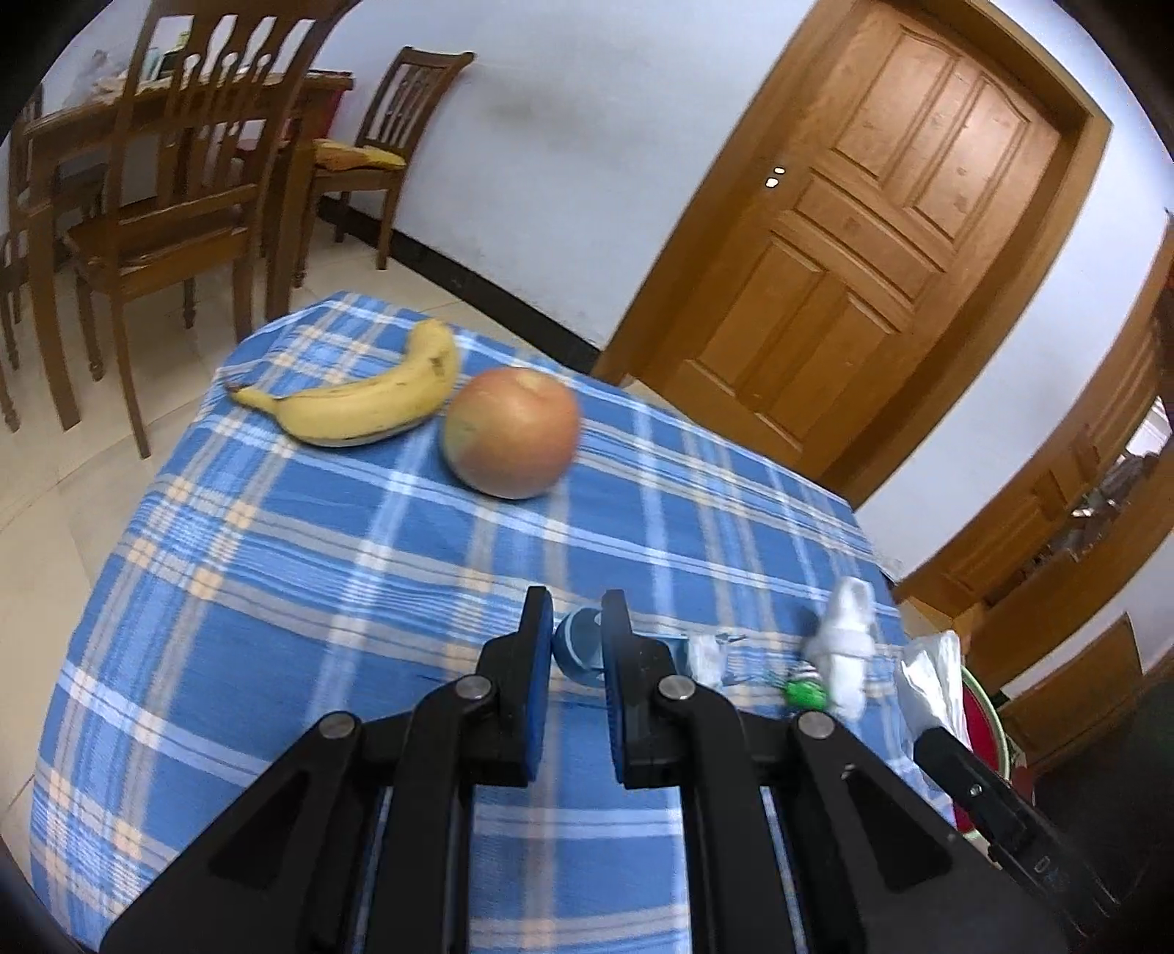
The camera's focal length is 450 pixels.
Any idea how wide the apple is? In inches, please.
~2.7 in.

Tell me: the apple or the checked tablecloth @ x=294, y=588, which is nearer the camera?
The checked tablecloth.

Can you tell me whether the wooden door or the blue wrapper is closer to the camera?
The blue wrapper.

